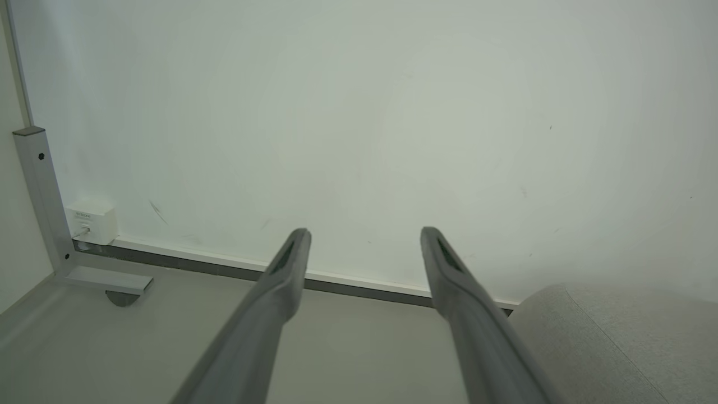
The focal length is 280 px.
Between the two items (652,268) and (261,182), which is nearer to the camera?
(261,182)

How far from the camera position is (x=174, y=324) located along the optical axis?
23.96 inches

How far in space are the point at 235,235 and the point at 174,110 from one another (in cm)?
32.0

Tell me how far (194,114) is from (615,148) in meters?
0.99

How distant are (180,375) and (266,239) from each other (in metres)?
0.34

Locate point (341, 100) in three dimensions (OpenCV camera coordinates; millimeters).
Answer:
(-37, -239, 570)

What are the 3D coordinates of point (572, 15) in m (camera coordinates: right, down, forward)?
(0.424, -0.396, 0.514)

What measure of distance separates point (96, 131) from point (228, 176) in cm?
29.2

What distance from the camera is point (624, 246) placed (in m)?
0.80

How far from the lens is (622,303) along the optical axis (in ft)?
1.62

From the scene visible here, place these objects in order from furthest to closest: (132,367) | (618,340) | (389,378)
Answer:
(389,378)
(132,367)
(618,340)

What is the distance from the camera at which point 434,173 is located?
65.9 cm

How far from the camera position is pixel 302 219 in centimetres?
69.8

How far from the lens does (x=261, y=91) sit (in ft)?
1.81

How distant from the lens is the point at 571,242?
78.5 cm

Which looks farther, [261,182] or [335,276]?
[335,276]

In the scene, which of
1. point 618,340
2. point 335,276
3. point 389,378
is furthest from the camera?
point 335,276

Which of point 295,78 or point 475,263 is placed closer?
point 295,78

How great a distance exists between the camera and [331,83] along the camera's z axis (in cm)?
55.5

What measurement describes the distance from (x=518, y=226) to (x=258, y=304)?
81.7 cm

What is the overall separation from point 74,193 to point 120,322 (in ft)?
1.10

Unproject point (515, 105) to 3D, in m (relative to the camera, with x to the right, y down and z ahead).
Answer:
(0.345, -0.240, 0.594)

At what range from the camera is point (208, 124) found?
577mm
